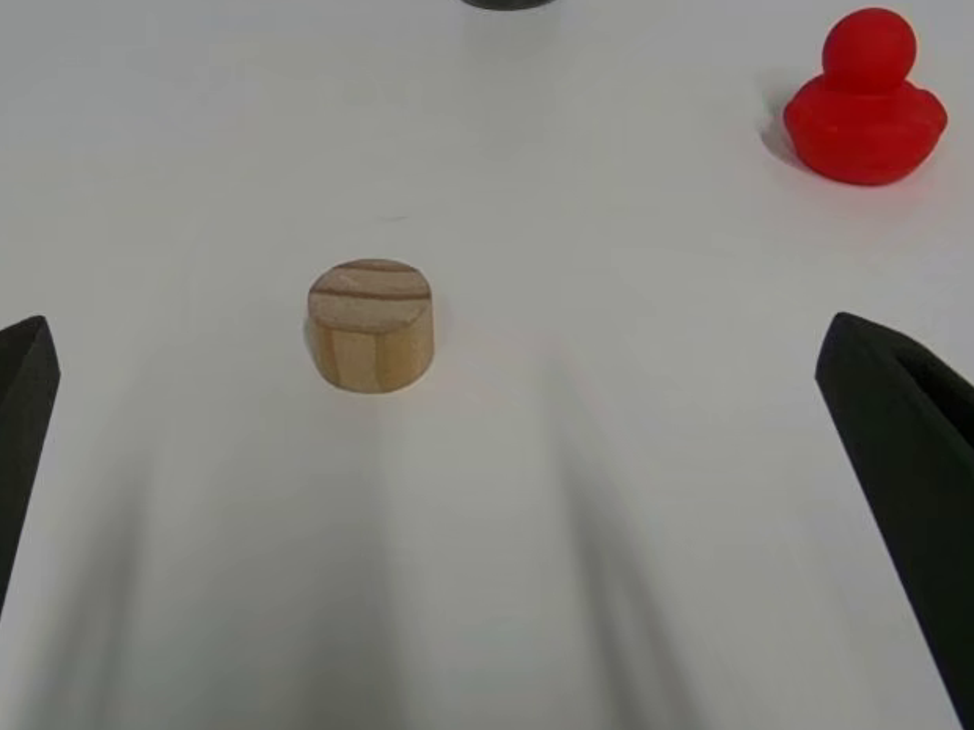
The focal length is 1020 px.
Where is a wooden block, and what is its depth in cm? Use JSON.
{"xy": [369, 295], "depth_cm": 25.8}
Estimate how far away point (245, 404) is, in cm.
26.5
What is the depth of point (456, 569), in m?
0.22
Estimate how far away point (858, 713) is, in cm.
18.9
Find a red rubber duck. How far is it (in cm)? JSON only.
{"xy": [866, 123], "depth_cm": 29.8}
